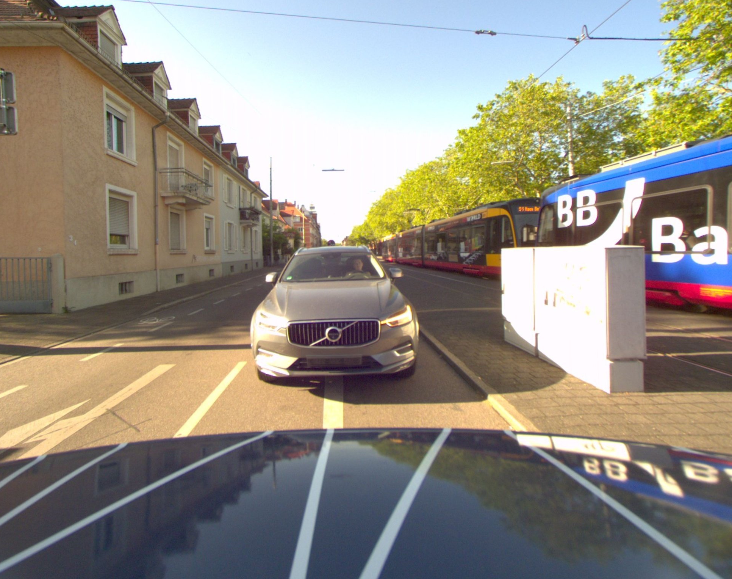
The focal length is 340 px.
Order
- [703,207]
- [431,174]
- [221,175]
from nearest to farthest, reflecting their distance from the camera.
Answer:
[703,207]
[221,175]
[431,174]

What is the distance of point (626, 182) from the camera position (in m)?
8.38

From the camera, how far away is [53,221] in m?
8.23

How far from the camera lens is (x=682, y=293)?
7.46 metres

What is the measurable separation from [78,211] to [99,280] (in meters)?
2.16

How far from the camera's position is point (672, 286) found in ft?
25.0

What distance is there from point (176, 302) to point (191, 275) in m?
5.43

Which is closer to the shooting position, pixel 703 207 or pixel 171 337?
pixel 171 337

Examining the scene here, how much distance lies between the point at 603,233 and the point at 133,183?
15.0 metres

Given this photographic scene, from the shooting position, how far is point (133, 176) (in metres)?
11.3

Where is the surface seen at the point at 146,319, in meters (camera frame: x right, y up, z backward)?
(-6.09, -0.83, -9.03)

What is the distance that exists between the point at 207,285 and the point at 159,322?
8987mm

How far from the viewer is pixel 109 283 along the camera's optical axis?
33.8 feet

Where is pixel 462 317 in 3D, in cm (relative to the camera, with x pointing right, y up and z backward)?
(212, -60, -823)

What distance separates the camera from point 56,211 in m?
8.22

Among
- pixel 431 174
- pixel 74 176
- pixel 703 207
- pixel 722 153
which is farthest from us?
pixel 431 174

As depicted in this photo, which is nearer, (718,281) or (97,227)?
(718,281)

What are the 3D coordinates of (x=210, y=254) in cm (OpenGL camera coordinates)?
(-911, 202, -1901)

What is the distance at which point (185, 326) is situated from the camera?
8108 millimetres

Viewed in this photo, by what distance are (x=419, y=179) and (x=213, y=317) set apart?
139ft

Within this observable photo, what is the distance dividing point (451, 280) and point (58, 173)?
15759 mm

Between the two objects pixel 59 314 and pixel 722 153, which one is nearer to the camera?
pixel 722 153

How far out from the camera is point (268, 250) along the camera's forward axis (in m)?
37.9
